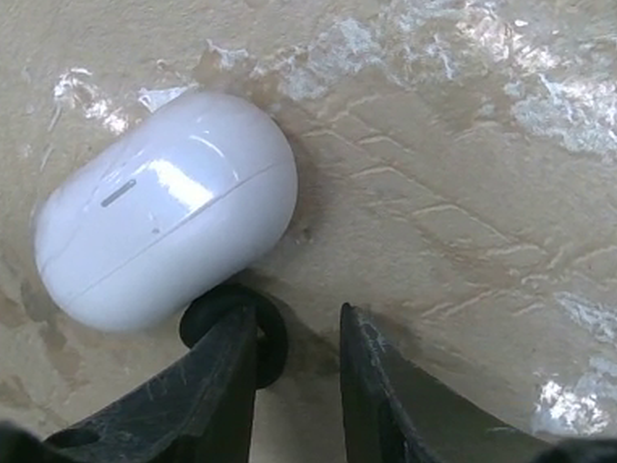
Along the camera's viewing axis, pixel <206, 458> is 8 centimeters out.
The camera sees pixel <580, 292> at a depth of 14 centimeters.
Along the camera's viewing axis, pixel <585, 321> is 14 centimeters out.
The distance from the camera to pixel <196, 180> is 13 centimeters.
